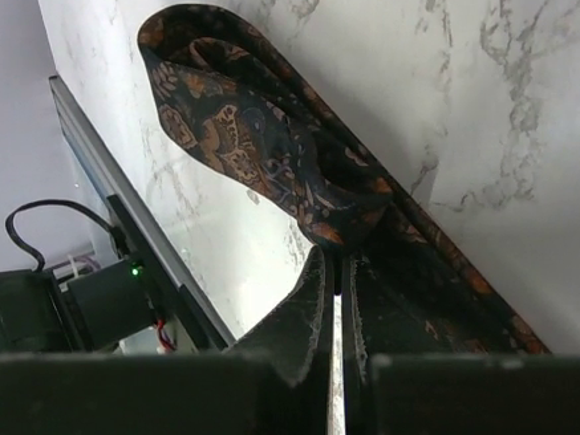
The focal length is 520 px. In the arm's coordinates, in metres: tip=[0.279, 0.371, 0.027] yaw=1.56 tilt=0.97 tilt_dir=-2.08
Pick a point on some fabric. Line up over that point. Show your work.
Fabric: pixel (234, 104)
Where the gripper would land: (382, 239)
Offset right in the image ≈ -0.031 m
Offset up in the image ≈ 0.041 m
Image right, in the arm's axes = (cos(yaw), sin(yaw)) = (cos(1.56), sin(1.56)) = (0.011, 1.000)
Image up, in the arm's axes = (-sin(yaw), cos(yaw)) = (-1.000, 0.011)
Move = offset right × image right + offset up × image up = -0.031 × (0.011, 1.000) + 0.041 × (-1.000, 0.011) = (-0.041, -0.031) m
Goal = tip + move = (0.279, 0.371) + (-0.041, -0.031) = (0.238, 0.340) m
Length of the move = √((-0.041)² + (-0.031)²) = 0.051 m
Already lined up (within 0.02 m)? 0.051 ≥ 0.02, so no
